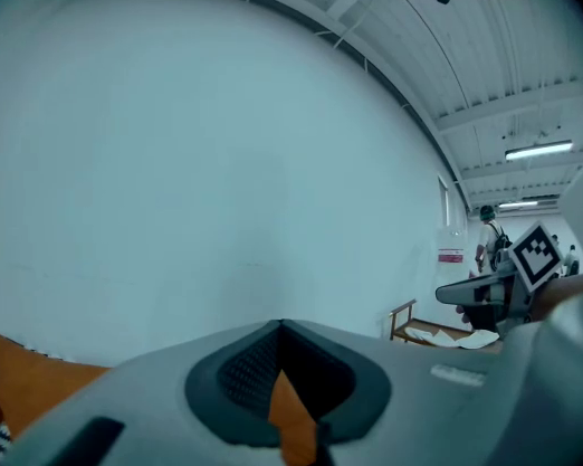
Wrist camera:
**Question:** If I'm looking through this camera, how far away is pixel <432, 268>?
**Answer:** About 56.4 inches

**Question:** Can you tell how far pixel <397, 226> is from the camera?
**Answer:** About 40.6 inches

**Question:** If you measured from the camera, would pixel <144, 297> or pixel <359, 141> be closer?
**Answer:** Pixel <144, 297>

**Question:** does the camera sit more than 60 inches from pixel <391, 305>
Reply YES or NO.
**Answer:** NO

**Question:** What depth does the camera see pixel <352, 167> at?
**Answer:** About 32.9 inches

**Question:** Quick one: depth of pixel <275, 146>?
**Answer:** About 23.9 inches

